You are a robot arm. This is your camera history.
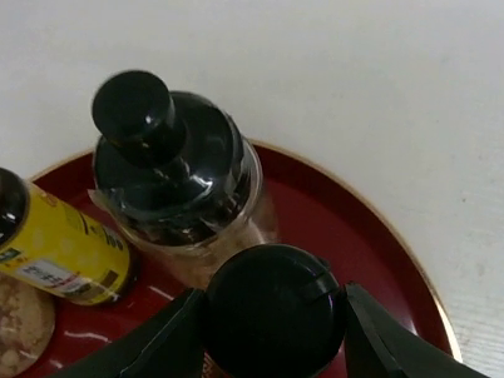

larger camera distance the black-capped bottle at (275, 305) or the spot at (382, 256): The spot at (382, 256)
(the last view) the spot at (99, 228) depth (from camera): 25.0 centimeters
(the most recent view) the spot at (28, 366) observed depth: 26.9 centimeters
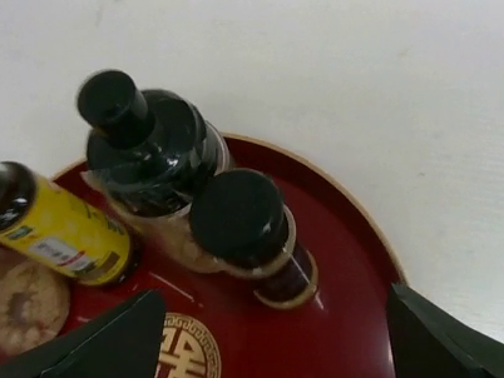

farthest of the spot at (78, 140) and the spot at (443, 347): The spot at (78, 140)
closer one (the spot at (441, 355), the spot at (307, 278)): The spot at (441, 355)
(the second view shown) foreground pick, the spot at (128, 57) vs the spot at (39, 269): The spot at (39, 269)
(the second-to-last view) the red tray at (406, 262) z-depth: 24.0 centimeters
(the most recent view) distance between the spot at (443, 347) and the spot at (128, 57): 37.2 centimeters
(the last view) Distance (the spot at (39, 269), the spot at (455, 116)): 28.1 centimeters
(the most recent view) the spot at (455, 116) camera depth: 31.6 centimeters
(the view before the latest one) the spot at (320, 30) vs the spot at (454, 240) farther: The spot at (320, 30)
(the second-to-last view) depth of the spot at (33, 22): 38.5 centimeters
